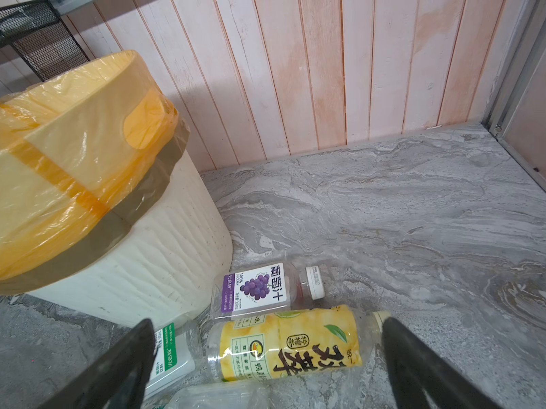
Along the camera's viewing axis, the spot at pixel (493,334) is 258 millimeters out.
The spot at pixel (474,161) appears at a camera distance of 404 millimeters.
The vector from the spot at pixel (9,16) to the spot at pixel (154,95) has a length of 294 millimeters.
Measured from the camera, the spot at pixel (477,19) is 379 millimeters away.
